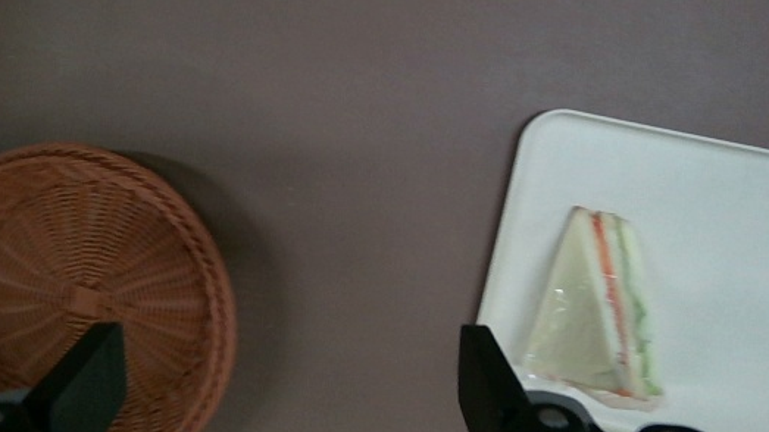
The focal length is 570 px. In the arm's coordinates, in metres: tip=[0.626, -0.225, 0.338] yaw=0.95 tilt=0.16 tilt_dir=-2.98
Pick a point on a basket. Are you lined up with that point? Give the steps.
Basket: pixel (59, 238)
Where the gripper would land: (367, 188)
Error right in the picture ≈ -0.275 m
Error up in the picture ≈ -0.043 m
Picture right, in the arm's axes = (cos(yaw), sin(yaw)) = (cos(0.95), sin(0.95)) = (0.582, 0.813)
Picture up, in the arm's axes = (-sin(yaw), cos(yaw)) = (-0.813, 0.582)
Move = error right × picture right + error up × picture up = -0.275 × (0.582, 0.813) + (-0.043) × (-0.813, 0.582) = (-0.125, -0.249) m
Goal = tip + move = (0.626, -0.225) + (-0.125, -0.249) = (0.501, -0.474) m
Distance to move = √((-0.125)² + (-0.249)²) = 0.279 m
Lined up (within 0.02 m)? 0.279 ≥ 0.02, so no
